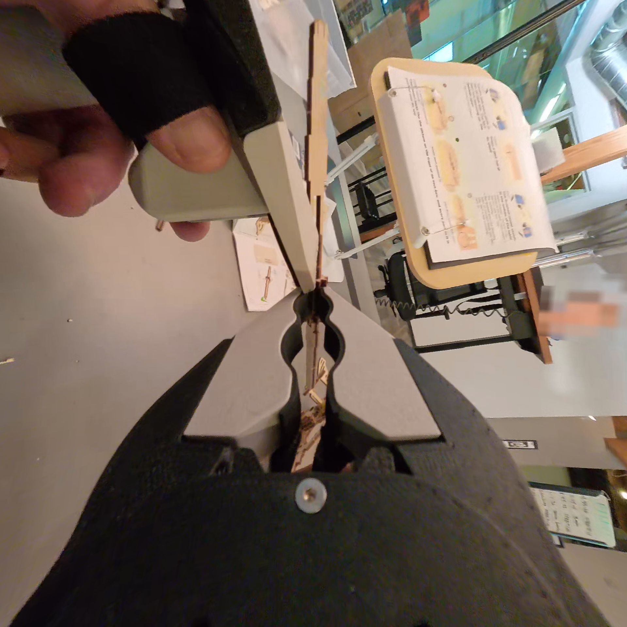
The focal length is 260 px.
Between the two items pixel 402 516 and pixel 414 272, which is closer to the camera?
pixel 402 516

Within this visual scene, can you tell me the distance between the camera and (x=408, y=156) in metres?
0.343

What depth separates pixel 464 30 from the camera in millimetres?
3898

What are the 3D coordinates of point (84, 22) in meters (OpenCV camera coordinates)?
(-0.057, -0.072, 0.065)

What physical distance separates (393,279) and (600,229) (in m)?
3.079

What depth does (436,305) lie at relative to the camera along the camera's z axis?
222.4cm

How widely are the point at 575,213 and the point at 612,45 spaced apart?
1483 millimetres

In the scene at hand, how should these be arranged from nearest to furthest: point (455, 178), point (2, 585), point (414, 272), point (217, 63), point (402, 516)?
1. point (402, 516)
2. point (217, 63)
3. point (2, 585)
4. point (414, 272)
5. point (455, 178)

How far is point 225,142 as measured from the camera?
86 mm

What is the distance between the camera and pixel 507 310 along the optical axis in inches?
59.18

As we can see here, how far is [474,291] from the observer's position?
213.2 cm

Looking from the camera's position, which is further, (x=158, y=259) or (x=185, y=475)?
(x=158, y=259)

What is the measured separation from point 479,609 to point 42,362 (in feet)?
0.646

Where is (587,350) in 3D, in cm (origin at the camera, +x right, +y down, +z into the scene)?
(368.9, 49.9, 353.9)

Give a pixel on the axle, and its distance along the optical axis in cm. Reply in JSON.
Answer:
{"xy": [317, 136], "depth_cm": 10.2}

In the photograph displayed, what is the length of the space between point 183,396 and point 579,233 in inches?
189.42

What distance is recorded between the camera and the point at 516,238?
0.404 metres

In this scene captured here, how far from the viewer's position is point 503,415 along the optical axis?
4157 mm
